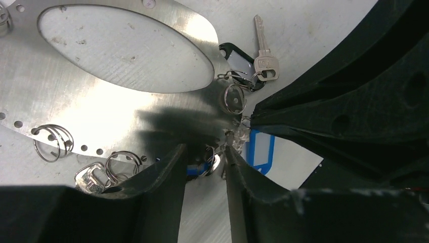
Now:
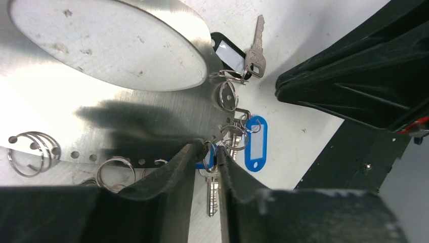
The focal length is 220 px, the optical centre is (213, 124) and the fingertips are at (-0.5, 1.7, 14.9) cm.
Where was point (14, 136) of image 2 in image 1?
[36, 128]
